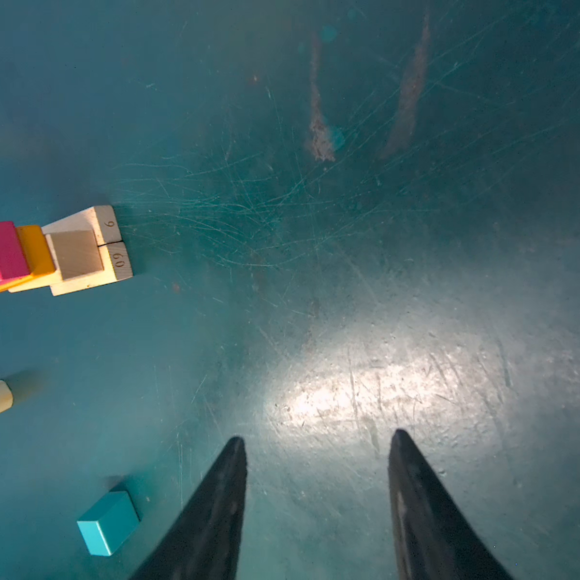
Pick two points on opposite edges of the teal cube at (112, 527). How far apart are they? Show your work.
Actual size: about 3.9 cm
Opposite edges: (92, 506), (125, 540)
Size in the image = sqrt((125 - 92)^2 + (540 - 506)^2) = 47 px
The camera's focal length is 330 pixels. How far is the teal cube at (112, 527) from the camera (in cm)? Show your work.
Depth = focal length * actual size / size in the image = 330 * 3.9 / 47 = 27.4 cm
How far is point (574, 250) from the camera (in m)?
0.140
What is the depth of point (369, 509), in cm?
20.1
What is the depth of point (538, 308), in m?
0.148
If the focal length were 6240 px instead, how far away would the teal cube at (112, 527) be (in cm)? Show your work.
Depth = focal length * actual size / size in the image = 6240 * 3.9 / 47 = 517.8 cm
